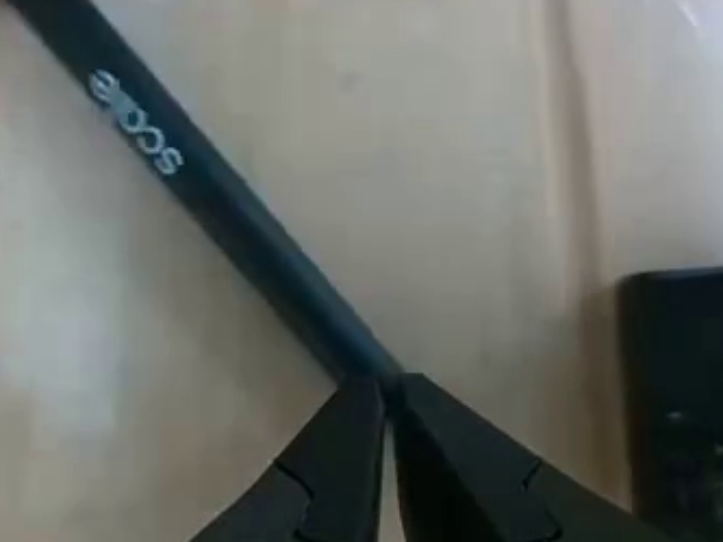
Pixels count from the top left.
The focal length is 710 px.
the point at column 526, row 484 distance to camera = 6.9 cm
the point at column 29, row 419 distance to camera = 10.8 cm
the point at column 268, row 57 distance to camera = 12.1 cm
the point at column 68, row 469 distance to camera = 10.9 cm
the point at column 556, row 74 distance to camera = 13.1 cm
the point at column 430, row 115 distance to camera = 12.5 cm
